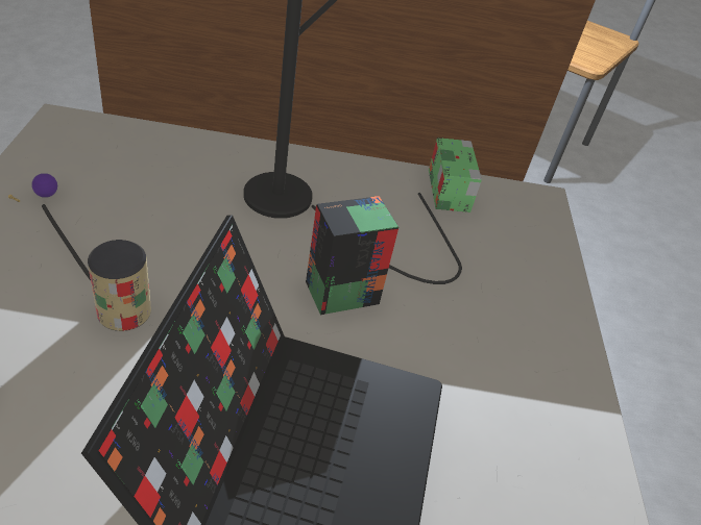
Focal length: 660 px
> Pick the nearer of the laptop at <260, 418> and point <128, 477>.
Point <128, 477>.
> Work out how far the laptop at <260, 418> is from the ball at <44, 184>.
55.0 centimetres.
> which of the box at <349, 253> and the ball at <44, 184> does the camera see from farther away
The ball.
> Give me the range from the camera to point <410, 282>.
105.2 centimetres.
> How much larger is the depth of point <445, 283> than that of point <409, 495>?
28.6 centimetres.
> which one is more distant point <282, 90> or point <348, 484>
Point <282, 90>.
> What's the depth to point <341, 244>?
88.5 centimetres.
